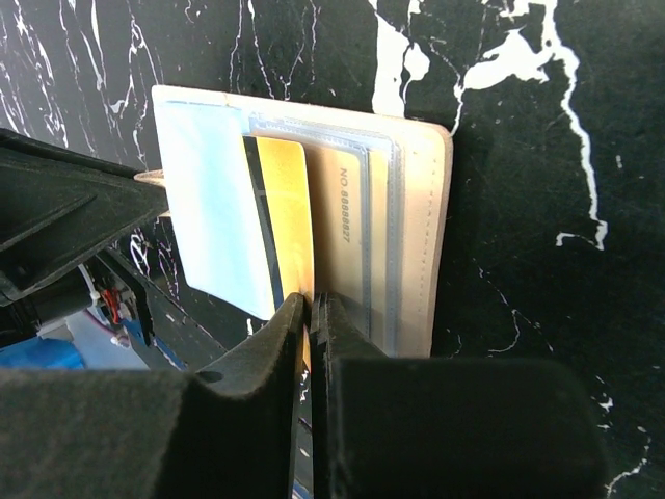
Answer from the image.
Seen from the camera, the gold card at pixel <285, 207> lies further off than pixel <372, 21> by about 4 centimeters.
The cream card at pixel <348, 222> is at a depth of 14 centimeters.
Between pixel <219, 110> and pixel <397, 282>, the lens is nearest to pixel <397, 282>.
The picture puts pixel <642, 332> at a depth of 9 centimeters.
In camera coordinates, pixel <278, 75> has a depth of 14 centimeters.
